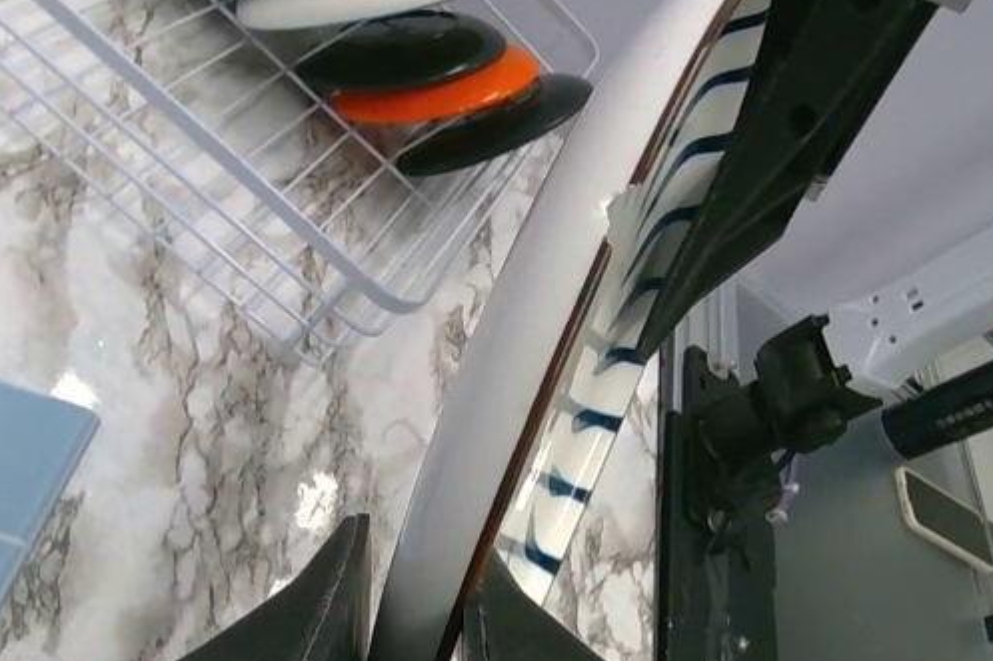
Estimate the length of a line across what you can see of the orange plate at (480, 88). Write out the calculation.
True span ≈ 13.6 cm
Edges: (346, 118), (535, 67)
Apparent span = sqrt((535 - 346)^2 + (118 - 67)^2) = 196 px
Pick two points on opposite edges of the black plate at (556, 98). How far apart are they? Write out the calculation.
True span ≈ 13.8 cm
Edges: (412, 175), (587, 82)
Apparent span = sqrt((587 - 412)^2 + (175 - 82)^2) = 198 px
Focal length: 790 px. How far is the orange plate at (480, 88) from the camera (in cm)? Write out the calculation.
Distance = focal length * true span / apparent span = 790 * 13.6 / 196 = 54.8 cm
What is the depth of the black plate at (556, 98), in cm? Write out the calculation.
Distance = focal length * true span / apparent span = 790 * 13.8 / 198 = 55.1 cm
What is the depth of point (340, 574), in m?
0.114
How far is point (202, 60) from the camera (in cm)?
52.4
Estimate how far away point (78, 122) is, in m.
0.446
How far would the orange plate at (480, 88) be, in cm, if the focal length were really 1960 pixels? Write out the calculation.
Distance = focal length * true span / apparent span = 1960 * 13.6 / 196 = 136.0 cm
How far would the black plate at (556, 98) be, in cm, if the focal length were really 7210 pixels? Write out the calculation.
Distance = focal length * true span / apparent span = 7210 * 13.8 / 198 = 502.5 cm
